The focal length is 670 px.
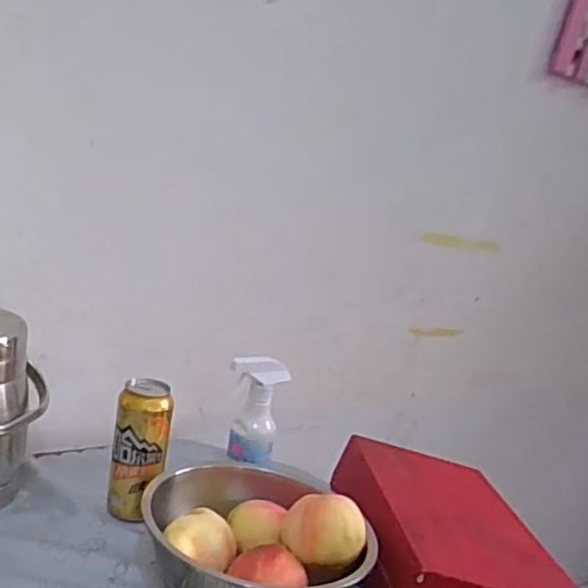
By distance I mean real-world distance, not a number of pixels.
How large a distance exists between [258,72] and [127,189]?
250mm

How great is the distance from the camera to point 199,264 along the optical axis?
1.023m

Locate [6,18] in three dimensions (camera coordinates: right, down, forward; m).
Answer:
(-0.314, -0.292, 0.735)

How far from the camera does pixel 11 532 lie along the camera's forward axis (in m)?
0.680

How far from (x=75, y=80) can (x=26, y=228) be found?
0.596ft

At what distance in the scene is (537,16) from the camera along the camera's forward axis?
123.7cm

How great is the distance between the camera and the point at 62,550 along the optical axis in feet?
2.189

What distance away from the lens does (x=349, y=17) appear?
1075 millimetres

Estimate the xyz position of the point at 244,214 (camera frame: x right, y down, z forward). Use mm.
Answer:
(-84, -112, 1053)

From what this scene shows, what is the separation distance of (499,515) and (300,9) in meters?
0.711

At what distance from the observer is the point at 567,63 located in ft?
4.303

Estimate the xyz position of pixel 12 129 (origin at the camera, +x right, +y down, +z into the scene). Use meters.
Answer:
(-0.329, -0.189, 0.772)

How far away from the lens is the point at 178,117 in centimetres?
94.4

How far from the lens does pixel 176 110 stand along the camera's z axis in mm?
941

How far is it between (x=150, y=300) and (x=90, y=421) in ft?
0.661

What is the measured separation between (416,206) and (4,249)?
70.5 centimetres

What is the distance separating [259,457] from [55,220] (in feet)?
1.328

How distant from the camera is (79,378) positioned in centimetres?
92.7
